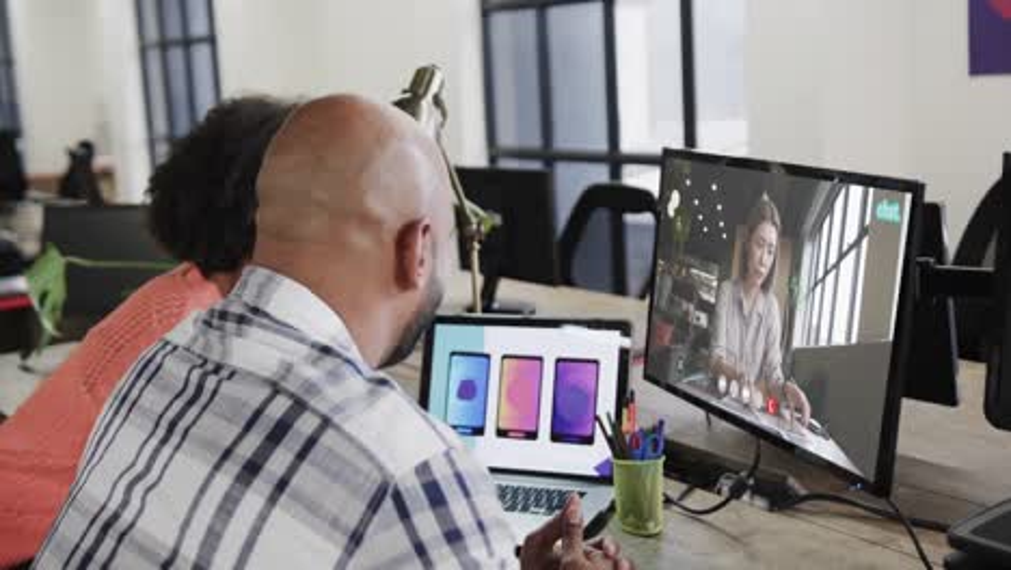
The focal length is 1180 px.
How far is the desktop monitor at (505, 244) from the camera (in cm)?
283.4
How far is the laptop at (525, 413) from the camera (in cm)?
169.4
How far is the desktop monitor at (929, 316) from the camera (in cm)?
167.6
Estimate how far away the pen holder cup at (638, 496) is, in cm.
147.8
